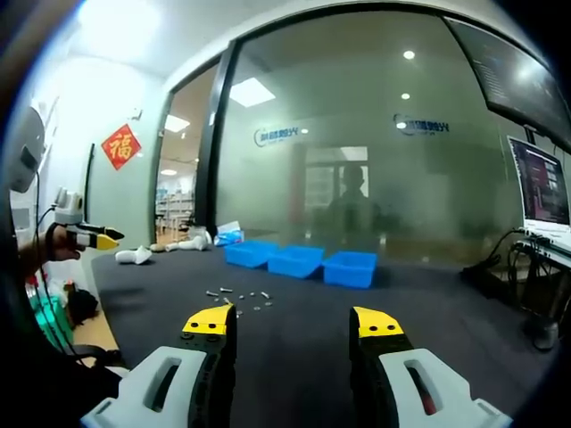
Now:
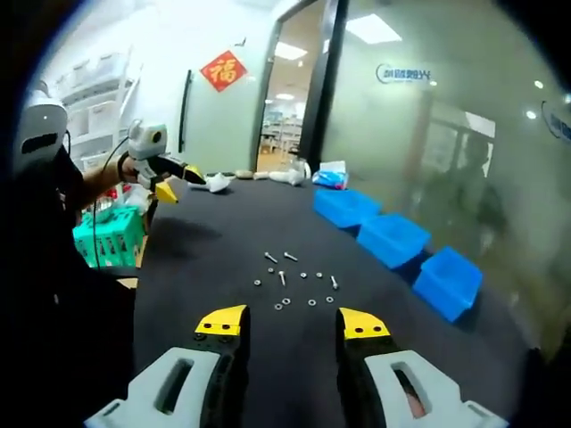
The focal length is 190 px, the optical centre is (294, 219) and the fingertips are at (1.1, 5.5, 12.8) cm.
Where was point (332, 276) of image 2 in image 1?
[262, 292]
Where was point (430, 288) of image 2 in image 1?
[337, 275]
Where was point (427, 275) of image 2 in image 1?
[330, 268]
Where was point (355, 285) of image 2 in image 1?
[284, 293]
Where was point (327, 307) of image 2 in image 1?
[269, 309]
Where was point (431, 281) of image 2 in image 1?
[335, 270]
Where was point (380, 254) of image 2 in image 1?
[290, 272]
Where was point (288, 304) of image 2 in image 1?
[242, 313]
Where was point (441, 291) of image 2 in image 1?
[347, 273]
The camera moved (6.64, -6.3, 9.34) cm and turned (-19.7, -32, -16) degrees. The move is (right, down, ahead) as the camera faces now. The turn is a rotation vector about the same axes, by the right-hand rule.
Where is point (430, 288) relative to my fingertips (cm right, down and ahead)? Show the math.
In image 1: (337, 275)
Lens distortion: too large to triangulate
Depth: about 24.1 cm
Right of the camera: about 22.7 cm
Down from the camera: about 11.5 cm
From the fingertips = (right, down, depth) - fingertips = (22.7, 11.5, 24.1) - (1.1, 5.5, 12.8) = (21.6, 6.0, 11.3) cm
Would the fingertips close on that exact spot? no
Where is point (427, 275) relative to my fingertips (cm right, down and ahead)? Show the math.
In image 1: (330, 268)
Lens distortion: too large to triangulate
Depth: about 24.5 cm
Right of the camera: about 21.9 cm
Down from the camera: about 9.2 cm
From the fingertips = (right, down, depth) - fingertips = (21.9, 9.2, 24.5) - (1.1, 5.5, 12.8) = (20.8, 3.7, 11.7) cm
Would the fingertips close on that exact spot? no
